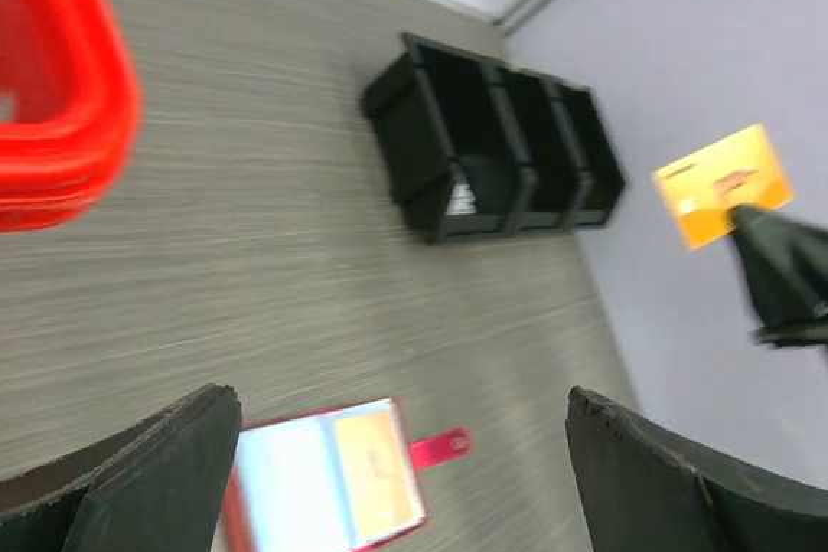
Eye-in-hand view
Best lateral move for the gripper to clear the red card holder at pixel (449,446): left.
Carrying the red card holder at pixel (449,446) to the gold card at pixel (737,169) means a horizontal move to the right in the frame.
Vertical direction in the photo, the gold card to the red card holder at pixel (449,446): down.
